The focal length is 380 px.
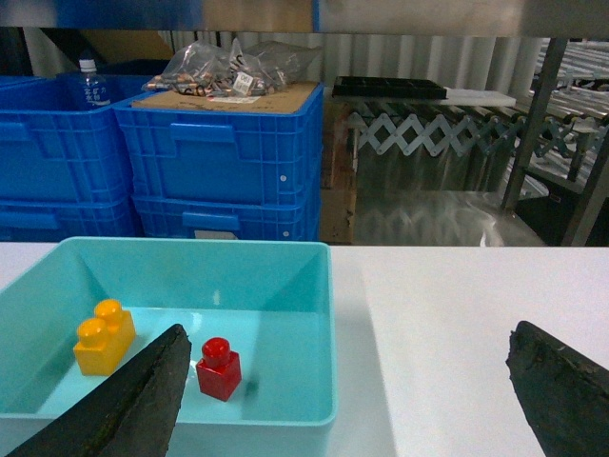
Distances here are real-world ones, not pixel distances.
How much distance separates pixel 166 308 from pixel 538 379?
0.465 m

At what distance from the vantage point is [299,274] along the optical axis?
0.459 metres

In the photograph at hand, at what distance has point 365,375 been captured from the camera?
0.405 meters

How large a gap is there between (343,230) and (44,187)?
2.429 ft

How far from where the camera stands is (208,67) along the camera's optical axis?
0.792 metres

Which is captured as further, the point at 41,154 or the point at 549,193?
the point at 549,193

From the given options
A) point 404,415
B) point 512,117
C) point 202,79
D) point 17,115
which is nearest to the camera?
point 404,415

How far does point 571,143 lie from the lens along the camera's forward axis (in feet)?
5.013

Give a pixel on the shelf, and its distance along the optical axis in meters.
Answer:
(535, 125), 1.229 meters

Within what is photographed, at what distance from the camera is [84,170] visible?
0.632 meters

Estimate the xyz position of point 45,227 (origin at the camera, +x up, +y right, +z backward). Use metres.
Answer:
(0.019, -0.464, -0.669)

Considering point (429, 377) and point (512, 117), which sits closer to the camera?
point (429, 377)

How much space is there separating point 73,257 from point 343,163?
0.883 m

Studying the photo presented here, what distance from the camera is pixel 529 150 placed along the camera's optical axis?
4.180ft

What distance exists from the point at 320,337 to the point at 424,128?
1.262m

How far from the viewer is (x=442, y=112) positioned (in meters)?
1.510

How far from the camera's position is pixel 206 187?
66.5 cm

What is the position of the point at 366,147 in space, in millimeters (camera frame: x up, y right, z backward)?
(378, 237, -1593)
